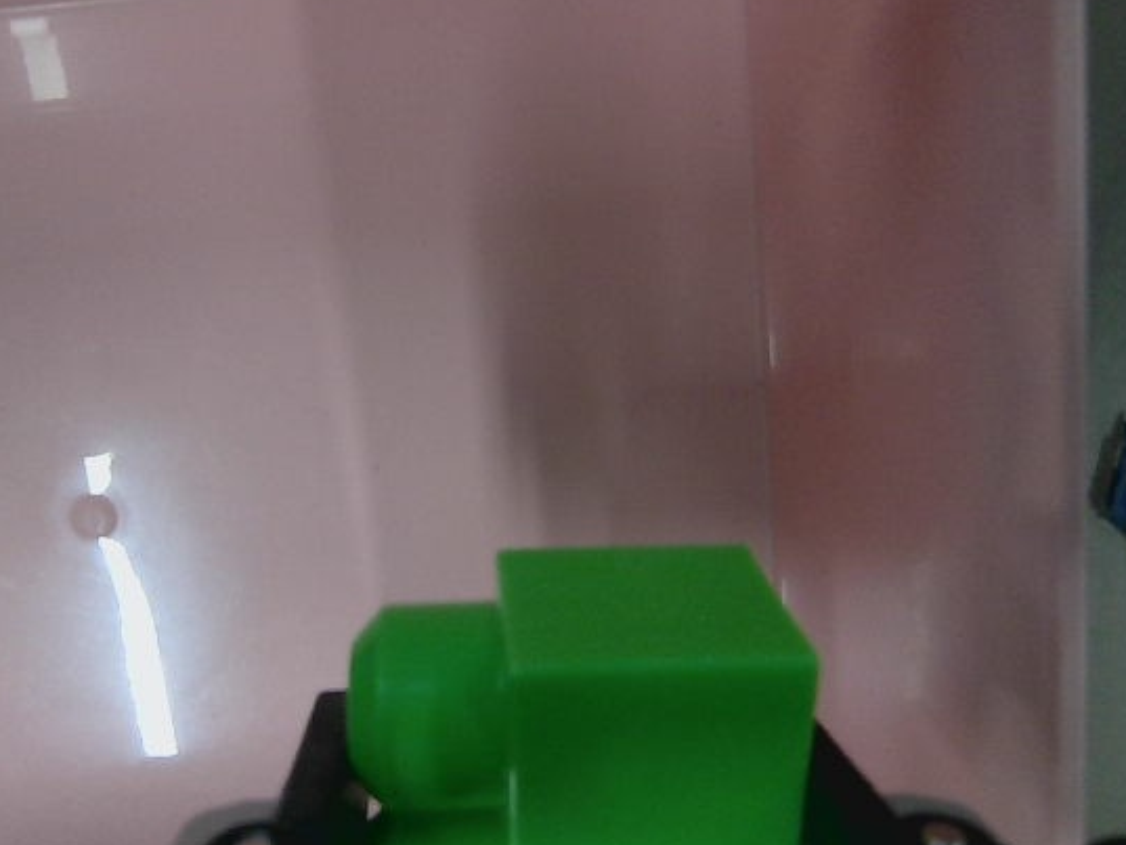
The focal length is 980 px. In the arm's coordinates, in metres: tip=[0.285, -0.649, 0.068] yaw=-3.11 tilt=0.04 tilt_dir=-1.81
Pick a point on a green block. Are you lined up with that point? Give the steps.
Green block: pixel (613, 716)
Where the gripper would land: (556, 736)
Error right in the image ≈ 0.005 m
Error up in the image ≈ 0.020 m
Image right, in the arm's axes = (cos(yaw), sin(yaw)) = (cos(-3.11), sin(-3.11)) = (-1.000, -0.032)
Image up, in the arm's axes = (-sin(yaw), cos(yaw)) = (0.032, -1.000)
Move = error right × image right + error up × image up = 0.005 × (-1.000, -0.032) + 0.020 × (0.032, -1.000) = (-0.004, -0.020) m
Goal = tip + move = (0.285, -0.649) + (-0.004, -0.020) = (0.281, -0.669) m
Distance to move = √((-0.004)² + (-0.020)²) = 0.02040 m
Lined up (within 0.02 m)? 0.02040 ≥ 0.02, so no
